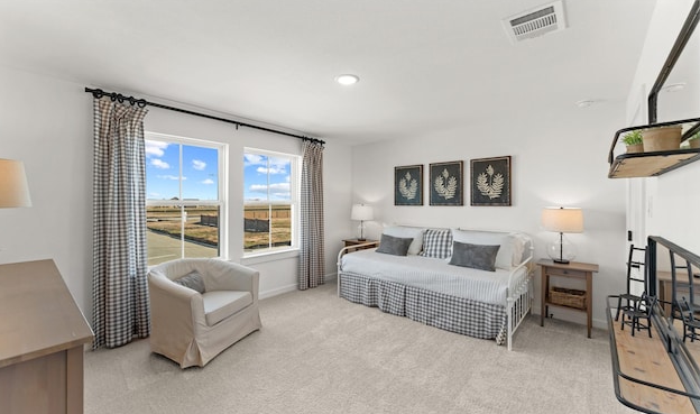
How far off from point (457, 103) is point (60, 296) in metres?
3.46

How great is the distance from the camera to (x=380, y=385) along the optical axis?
226cm

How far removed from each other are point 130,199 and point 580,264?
15.1 ft

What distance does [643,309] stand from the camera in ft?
4.65

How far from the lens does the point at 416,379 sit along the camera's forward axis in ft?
7.67

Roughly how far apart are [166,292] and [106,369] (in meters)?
0.74

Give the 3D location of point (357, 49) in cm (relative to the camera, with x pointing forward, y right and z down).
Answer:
(212, 5, -108)

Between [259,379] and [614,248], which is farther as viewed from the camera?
[614,248]

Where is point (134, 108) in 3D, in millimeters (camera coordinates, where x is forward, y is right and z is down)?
(2933, -2072, -947)

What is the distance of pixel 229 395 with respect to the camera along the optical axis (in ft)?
6.94

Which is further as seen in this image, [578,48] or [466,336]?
[466,336]

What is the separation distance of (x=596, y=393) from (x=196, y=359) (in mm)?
2962

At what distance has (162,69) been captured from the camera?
96.2 inches

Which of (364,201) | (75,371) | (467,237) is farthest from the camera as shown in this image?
(364,201)

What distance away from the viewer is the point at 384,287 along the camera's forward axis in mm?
3796

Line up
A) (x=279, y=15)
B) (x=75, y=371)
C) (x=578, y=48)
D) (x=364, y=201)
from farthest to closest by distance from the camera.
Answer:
(x=364, y=201) → (x=578, y=48) → (x=279, y=15) → (x=75, y=371)

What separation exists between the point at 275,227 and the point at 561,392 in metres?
3.63

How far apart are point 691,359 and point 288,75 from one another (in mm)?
2686

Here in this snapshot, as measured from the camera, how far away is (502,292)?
2.90 metres

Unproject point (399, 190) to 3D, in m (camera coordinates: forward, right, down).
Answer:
(4.96, 0.80, -0.27)

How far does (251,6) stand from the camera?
1.65m

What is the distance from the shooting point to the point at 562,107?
3439 mm

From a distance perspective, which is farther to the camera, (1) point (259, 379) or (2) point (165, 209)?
(2) point (165, 209)
